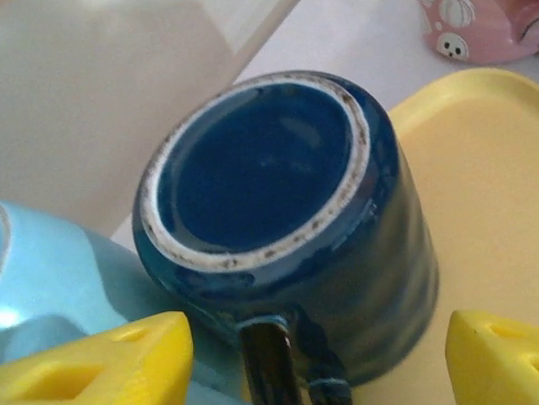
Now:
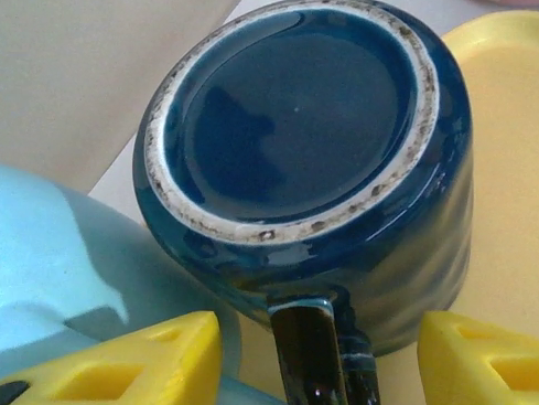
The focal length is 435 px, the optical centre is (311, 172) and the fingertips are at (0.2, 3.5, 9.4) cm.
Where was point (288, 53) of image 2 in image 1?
[256, 119]
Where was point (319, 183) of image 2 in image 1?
[273, 220]
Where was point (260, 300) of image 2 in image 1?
[229, 319]
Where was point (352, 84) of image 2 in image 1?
[304, 141]
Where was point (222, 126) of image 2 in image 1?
[202, 179]
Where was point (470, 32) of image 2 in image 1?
[439, 88]
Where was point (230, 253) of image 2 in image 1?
[203, 280]
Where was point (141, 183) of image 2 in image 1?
[137, 227]
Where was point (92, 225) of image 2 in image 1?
[108, 262]
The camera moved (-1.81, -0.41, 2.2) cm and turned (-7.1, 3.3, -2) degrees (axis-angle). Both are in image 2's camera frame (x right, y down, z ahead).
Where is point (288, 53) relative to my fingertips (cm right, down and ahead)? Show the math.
Match in image 1: (256, 119)
Lens distortion: small
With the camera's turn undone = (256, 119) rotated by (7.1, -3.3, 2) degrees = (232, 60)
Disparity in x = 232 − 288 = -56 px
Pixels from centre = 232 − 311 = -79 px
Depth = (focal length × move right − pixels from centre × move ahead) ÷ disparity = (435 × (-1.81) − (-79) × 2.2) ÷ (-56) = (-787.35 − (-173.8)) ÷ (-56) = -613.55 ÷ (-56) = 11.0 cm
Right of the camera = (x − centre x) × depth ÷ focal length = (288 − 311) × 11.0 ÷ 435 = -0.6 cm
Down from the camera = (y − centre y) × depth ÷ focal length = (53 − 172) × 11.0 ÷ 435 = -3.0 cm
From the fingertips = (right, down, depth) − fingertips = (-0.6, -3.0, 11.0) − (0.2, 3.5, 9.4) = (-0.8, -6.5, 1.6) cm
Between the fingers? no
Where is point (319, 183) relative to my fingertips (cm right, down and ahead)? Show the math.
Match in image 1: (273, 220)
Lens distortion: small
With the camera's turn undone = (273, 220) rotated by (7.1, -3.3, 2) degrees = (247, 164)
Disparity in x = 247 − 319 = -72 px
Pixels from centre = 247 − 311 = -64 px
Depth = (focal length × move right − pixels from centre × move ahead) ÷ disparity = (435 × (-1.81) − (-64) × 2.2) ÷ (-72) = (-787.35 − (-140.8)) ÷ (-72) = -646.55 ÷ (-72) = 9.0 cm
Right of the camera = (x − centre x) × depth ÷ focal length = (319 − 311) × 9.0 ÷ 435 = 0.2 cm
Down from the camera = (y − centre y) × depth ÷ focal length = (183 − 172) × 9.0 ÷ 435 = 0.2 cm
From the fingertips = (right, down, depth) − fingertips = (0.2, 0.2, 9.0) − (0.2, 3.5, 9.4) = (0.0, -3.3, -0.4) cm
Between the fingers? no
